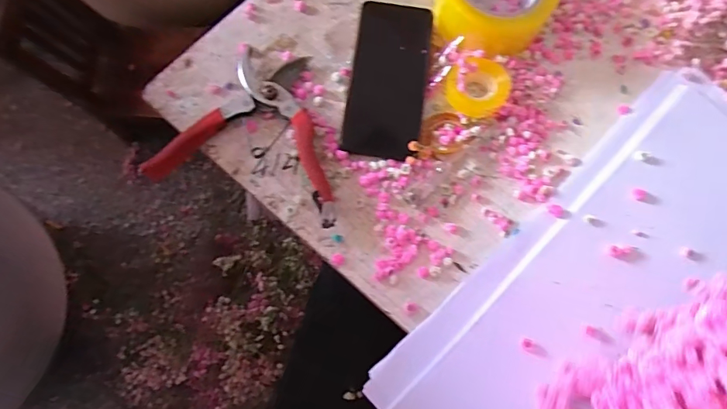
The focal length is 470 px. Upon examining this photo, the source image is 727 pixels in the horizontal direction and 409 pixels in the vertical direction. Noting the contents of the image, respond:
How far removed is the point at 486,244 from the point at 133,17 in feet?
3.194

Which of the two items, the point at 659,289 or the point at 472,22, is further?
the point at 472,22

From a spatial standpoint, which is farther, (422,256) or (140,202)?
(140,202)

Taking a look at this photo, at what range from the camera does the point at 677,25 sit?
48.8 centimetres

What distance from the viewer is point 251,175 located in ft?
1.448

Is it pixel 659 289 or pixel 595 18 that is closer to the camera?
pixel 659 289

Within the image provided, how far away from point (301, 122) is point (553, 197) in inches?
9.76

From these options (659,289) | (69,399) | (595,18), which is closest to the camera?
(659,289)

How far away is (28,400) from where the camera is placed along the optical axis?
3.061 ft

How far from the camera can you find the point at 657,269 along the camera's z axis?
41.9 cm

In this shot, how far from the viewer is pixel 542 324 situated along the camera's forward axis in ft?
1.330

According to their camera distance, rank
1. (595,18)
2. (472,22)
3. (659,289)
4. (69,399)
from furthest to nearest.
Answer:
(69,399) → (595,18) → (472,22) → (659,289)

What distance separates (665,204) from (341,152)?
310mm

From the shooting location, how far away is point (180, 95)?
0.465 meters

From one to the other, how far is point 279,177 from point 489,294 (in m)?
0.219

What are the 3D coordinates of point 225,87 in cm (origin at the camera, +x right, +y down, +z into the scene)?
(-13.6, -11.5, 46.2)

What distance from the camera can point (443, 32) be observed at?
480 millimetres

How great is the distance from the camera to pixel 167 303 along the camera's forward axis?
99.8cm

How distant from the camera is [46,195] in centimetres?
114.2

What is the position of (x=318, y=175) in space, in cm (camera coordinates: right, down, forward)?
(-4.1, -2.7, 43.4)

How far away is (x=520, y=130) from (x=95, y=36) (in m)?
0.909

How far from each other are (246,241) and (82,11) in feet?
1.860

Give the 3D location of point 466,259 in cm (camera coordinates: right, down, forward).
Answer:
(9.3, 5.0, 42.4)
